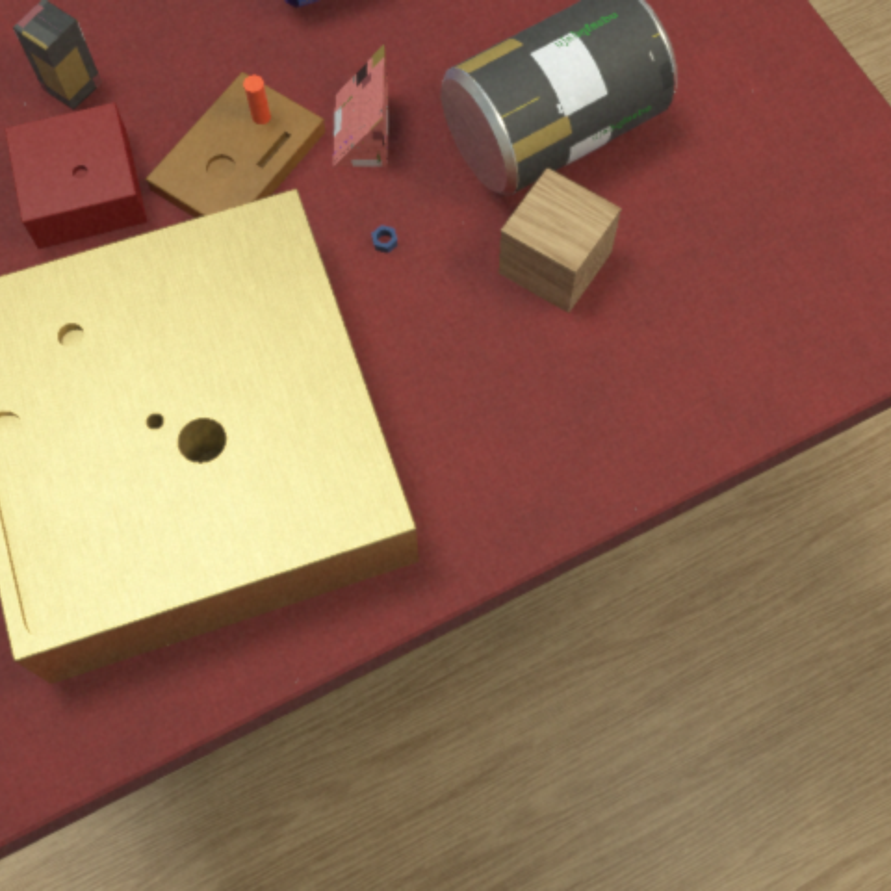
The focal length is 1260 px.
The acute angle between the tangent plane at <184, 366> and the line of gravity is 90°.
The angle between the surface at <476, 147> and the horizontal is 90°.
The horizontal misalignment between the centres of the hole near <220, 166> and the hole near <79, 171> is 2.9 inches.
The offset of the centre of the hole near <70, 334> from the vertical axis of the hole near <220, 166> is 5.4 inches.
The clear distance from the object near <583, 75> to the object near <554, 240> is 0.2 inches.
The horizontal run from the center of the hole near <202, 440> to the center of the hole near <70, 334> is 3.5 inches.
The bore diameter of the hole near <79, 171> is 0.3 inches.
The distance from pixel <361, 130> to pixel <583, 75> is 5.0 inches.
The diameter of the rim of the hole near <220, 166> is 0.6 inches.
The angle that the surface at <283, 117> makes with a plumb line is 90°.
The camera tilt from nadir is 22°.
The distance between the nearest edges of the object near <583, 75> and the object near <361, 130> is 1.2 inches.
